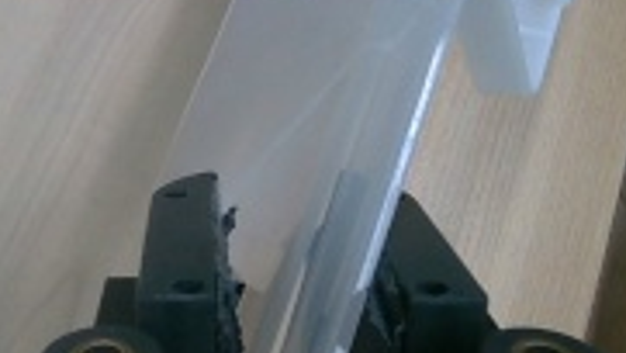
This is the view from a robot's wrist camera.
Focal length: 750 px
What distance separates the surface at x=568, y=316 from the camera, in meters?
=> 0.202 meters
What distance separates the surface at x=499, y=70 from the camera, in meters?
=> 0.133 meters
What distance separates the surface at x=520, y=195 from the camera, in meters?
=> 0.208 meters
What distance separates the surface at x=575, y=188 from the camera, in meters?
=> 0.215 meters
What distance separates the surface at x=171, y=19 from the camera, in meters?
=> 0.191 meters
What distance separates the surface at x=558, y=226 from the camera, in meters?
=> 0.210 meters
